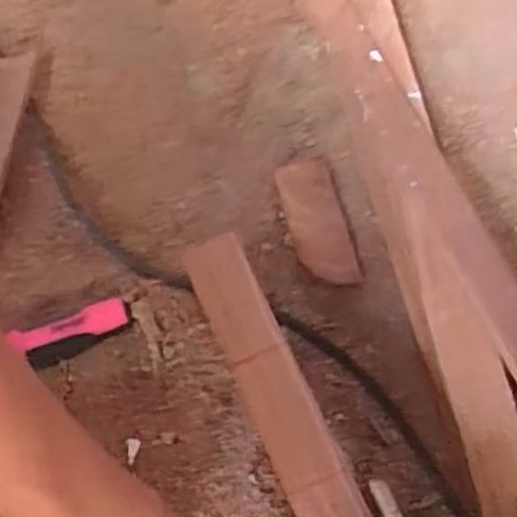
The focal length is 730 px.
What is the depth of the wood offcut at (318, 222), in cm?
49.0
